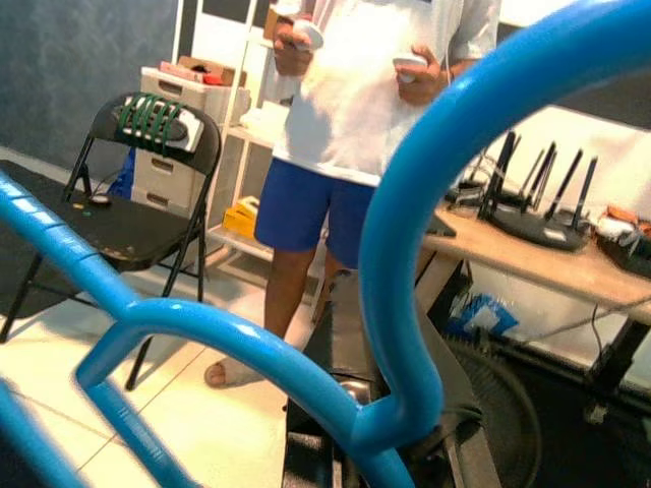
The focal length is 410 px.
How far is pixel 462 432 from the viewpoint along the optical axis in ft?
0.209

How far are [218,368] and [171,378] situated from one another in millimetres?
143

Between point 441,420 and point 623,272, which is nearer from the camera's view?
point 441,420

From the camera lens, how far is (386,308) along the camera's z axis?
0.069m

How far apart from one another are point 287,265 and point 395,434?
100.5 centimetres

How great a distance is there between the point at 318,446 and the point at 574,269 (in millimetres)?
1036

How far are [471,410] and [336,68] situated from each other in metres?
0.887

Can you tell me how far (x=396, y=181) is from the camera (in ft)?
0.227

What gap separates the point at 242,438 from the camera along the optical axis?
104.5cm

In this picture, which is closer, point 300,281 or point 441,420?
point 441,420

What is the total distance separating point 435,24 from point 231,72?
3.061 feet

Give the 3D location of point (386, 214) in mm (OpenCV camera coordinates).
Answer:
(10, -4, 71)

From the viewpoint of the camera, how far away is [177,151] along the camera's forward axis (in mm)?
1177

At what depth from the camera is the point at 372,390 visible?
0.064 metres

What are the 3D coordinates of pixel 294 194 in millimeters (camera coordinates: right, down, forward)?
(-72, -99, 961)

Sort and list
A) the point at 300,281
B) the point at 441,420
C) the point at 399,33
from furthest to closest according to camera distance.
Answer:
the point at 300,281 > the point at 399,33 > the point at 441,420

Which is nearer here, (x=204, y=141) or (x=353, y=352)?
(x=353, y=352)

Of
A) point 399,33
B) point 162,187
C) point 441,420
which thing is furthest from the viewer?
point 162,187

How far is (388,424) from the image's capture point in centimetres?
5.7

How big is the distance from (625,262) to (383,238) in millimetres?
1206

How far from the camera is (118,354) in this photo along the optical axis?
0.303ft

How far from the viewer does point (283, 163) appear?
3.143 ft

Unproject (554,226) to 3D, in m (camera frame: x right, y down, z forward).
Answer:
(0.644, -0.031, 1.154)
